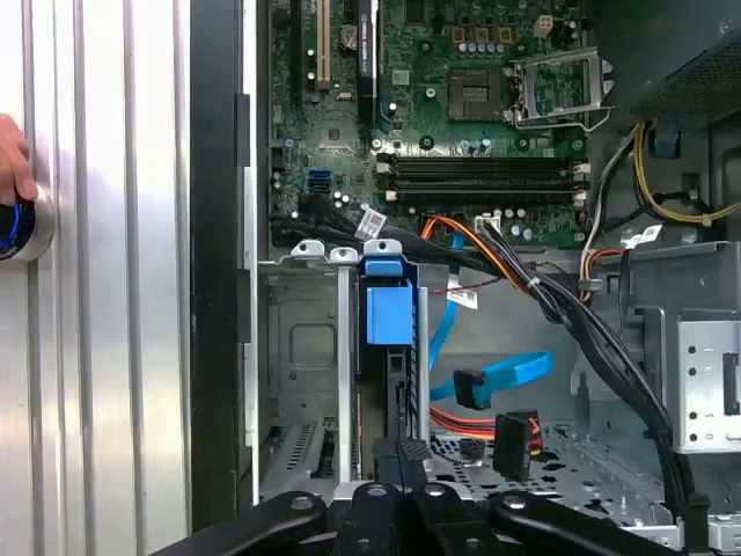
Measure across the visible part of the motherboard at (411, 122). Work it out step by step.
Actual size ≈ 23.8 cm
Edge pixels: (271, 122), (586, 124)
Size in pixels = sqrt((586 - 271)^2 + (124 - 122)^2) = 315 px
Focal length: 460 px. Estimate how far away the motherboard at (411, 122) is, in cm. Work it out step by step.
Distance = focal length * actual size / size in pixels = 460 * 23.8 / 315 = 34.8 cm
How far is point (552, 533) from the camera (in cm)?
10.3
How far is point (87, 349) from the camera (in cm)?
36.3
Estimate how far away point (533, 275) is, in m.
0.300
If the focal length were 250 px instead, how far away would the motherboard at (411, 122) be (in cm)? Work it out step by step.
Distance = focal length * actual size / size in pixels = 250 * 23.8 / 315 = 18.9 cm
